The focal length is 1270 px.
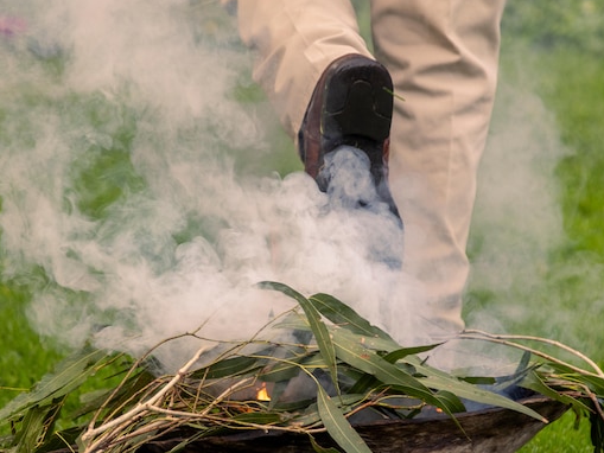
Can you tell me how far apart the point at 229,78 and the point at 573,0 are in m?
6.08

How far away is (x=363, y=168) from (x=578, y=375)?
1.76 ft

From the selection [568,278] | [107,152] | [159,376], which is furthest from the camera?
[107,152]

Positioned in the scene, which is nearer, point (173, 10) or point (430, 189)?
point (430, 189)

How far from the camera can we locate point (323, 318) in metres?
2.22

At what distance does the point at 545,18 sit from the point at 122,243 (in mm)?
6485

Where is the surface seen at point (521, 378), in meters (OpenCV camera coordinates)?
(0.36, 0.25, 2.09)

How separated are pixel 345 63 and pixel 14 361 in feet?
4.13

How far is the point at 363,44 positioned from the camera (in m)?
2.49

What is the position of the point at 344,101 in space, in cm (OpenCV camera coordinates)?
(8, -23, 230)

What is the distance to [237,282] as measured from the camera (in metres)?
2.35

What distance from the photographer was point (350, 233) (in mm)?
2366

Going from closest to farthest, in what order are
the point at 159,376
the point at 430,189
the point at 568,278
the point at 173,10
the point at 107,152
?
the point at 159,376
the point at 430,189
the point at 173,10
the point at 568,278
the point at 107,152

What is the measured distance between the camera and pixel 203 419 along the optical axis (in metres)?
1.96

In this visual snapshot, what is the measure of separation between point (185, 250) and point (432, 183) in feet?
1.81

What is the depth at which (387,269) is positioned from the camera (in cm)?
239

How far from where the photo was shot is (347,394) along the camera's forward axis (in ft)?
6.69

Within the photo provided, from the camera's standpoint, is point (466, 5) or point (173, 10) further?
point (173, 10)

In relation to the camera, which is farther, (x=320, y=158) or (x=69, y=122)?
(x=69, y=122)

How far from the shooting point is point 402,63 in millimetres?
2661

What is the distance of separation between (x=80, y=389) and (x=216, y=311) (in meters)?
0.88

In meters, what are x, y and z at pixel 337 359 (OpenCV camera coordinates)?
(0.06, 0.22, 2.07)

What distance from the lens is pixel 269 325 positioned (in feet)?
7.01
